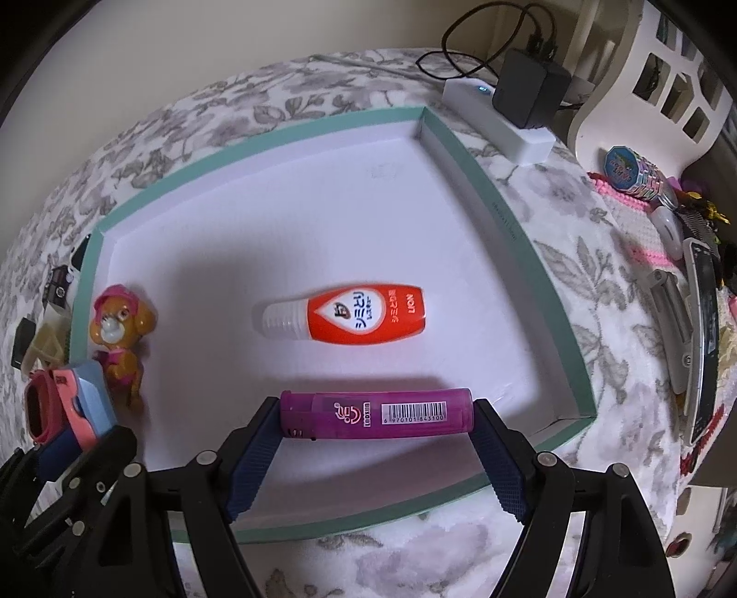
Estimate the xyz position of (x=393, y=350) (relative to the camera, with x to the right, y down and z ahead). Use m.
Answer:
(0.010, 0.013, 0.137)

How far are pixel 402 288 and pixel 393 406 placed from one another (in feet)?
0.168

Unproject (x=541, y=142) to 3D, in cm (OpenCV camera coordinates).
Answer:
(13.5, -14.7, 16.5)

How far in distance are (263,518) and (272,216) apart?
175 mm

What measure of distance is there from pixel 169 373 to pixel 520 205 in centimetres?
25.4

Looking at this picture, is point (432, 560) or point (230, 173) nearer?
point (432, 560)

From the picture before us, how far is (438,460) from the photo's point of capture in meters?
0.121

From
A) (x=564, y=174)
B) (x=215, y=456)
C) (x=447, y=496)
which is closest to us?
(x=215, y=456)

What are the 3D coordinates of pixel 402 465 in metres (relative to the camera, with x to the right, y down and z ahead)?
(0.013, 0.066, 0.120)

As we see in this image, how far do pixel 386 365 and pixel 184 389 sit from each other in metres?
0.113

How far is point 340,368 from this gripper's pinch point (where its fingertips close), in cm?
2.4

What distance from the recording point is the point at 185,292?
0.485 feet

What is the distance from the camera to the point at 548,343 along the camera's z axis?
127 mm

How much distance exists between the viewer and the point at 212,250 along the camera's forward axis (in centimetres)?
15.6

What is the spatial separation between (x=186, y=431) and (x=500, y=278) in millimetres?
197

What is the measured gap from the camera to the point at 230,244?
157mm

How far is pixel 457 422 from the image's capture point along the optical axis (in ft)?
0.347

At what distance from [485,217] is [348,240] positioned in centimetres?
8.3

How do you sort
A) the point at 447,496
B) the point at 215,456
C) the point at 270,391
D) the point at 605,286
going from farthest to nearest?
1. the point at 605,286
2. the point at 270,391
3. the point at 447,496
4. the point at 215,456

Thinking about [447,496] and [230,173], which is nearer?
[447,496]

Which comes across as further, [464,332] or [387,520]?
[464,332]

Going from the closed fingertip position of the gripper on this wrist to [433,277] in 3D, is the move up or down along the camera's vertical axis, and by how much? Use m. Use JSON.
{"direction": "up", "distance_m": 0.062}

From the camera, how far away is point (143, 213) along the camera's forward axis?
0.524 feet

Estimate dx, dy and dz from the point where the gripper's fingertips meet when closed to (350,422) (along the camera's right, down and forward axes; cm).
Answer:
(-1.0, 0.2, -2.4)

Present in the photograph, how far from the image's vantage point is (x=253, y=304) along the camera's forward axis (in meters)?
0.145

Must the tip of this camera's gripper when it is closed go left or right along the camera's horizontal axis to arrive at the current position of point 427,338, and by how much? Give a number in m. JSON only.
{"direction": "right", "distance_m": 0.026}

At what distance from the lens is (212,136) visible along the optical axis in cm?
20.1
